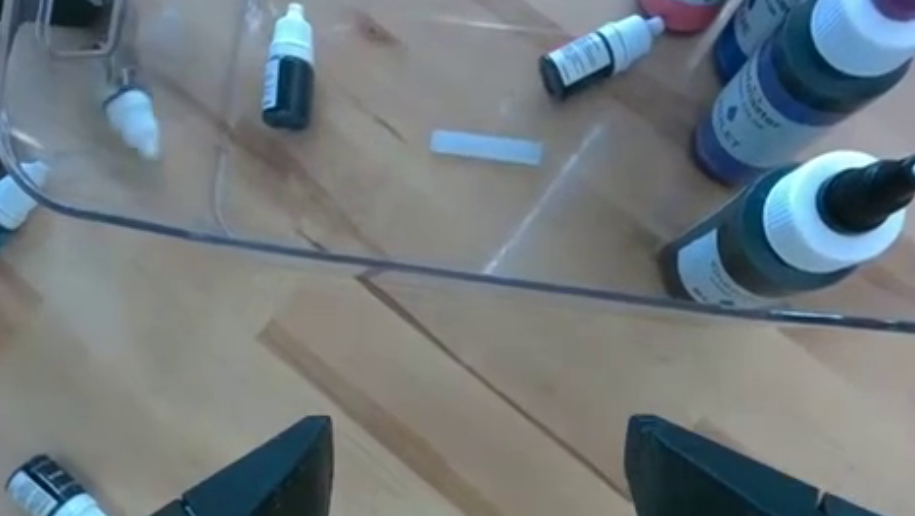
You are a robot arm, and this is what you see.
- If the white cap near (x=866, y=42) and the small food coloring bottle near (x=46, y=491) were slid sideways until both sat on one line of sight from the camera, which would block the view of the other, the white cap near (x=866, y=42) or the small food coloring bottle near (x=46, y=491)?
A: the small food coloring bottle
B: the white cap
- B
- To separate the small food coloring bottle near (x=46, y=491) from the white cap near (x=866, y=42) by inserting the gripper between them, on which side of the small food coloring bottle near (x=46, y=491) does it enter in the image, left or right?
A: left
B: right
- B
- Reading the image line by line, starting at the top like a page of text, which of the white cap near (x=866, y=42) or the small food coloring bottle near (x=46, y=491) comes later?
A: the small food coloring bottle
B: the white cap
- A
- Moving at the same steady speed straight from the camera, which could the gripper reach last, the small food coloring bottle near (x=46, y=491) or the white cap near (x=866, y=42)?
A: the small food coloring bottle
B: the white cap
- A
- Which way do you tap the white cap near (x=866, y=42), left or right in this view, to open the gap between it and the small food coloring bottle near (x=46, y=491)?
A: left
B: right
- B
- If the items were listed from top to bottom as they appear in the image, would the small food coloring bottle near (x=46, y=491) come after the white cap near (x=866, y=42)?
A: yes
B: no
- A
